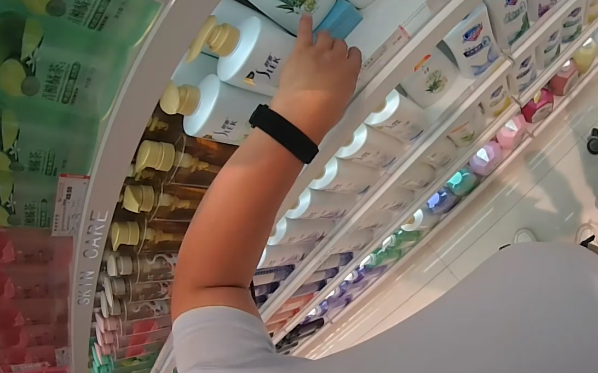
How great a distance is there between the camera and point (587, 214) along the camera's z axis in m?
0.914

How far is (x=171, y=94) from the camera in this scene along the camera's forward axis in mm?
346

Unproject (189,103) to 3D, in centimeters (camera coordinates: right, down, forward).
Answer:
(-13.1, -9.3, 36.8)

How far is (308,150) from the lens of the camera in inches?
13.21

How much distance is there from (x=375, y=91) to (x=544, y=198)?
100.4cm

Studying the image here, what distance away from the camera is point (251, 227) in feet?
1.014

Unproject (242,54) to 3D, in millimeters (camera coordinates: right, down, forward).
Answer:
(-70, -142, 348)

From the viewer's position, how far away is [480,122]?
0.812 metres

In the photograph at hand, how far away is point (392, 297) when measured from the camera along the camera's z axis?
1.922 metres

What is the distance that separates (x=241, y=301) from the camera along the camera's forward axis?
1.006 feet

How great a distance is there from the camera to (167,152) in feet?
1.318

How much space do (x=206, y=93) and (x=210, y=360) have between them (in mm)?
287

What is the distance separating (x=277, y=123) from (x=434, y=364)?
9.97 inches

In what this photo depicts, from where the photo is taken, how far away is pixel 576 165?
944mm

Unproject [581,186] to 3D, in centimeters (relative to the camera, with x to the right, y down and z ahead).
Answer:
(102.6, -0.8, 92.2)
